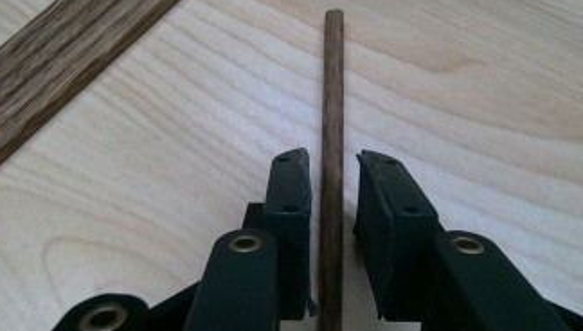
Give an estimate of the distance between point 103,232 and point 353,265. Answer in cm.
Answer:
Approx. 7.3 centimeters
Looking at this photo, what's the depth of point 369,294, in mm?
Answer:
Approx. 97 millimeters
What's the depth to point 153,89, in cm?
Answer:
Approx. 13.6 centimeters
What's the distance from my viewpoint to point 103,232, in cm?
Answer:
Approx. 11.5 centimeters
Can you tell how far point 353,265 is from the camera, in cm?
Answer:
Approx. 9.3 centimeters
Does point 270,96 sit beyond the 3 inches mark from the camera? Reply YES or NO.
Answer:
YES
